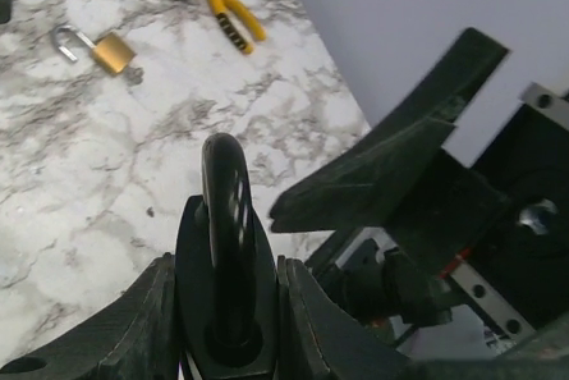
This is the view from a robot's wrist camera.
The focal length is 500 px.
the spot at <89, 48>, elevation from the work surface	0.0 cm
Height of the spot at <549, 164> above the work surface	31.8 cm
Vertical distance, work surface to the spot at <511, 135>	30.7 cm
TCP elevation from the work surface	25.7 cm
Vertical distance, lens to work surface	36.7 cm
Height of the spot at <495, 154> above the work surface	29.8 cm
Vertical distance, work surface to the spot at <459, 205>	28.0 cm
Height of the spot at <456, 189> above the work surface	28.0 cm
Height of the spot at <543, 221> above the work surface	30.8 cm
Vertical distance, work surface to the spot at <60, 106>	0.0 cm
